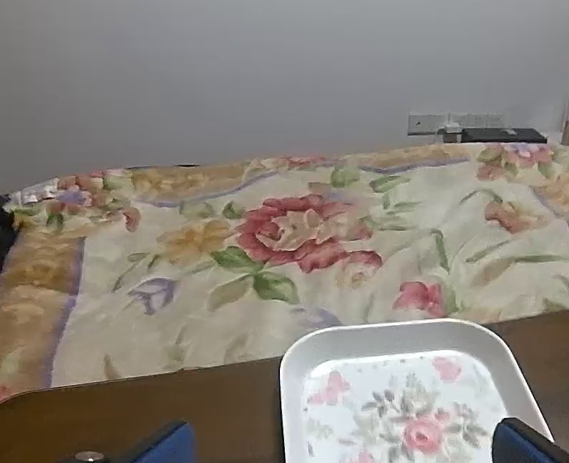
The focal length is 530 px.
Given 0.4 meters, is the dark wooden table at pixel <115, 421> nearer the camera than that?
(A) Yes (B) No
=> A
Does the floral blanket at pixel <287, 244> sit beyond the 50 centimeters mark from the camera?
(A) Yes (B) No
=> A
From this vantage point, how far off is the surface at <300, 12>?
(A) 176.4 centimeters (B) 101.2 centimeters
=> A
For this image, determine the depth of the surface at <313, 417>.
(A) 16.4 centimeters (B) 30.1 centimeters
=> B
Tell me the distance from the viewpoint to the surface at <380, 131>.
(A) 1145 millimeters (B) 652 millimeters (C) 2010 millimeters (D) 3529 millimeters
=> C
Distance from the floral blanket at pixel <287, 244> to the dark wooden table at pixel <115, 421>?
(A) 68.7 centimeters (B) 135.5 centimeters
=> A
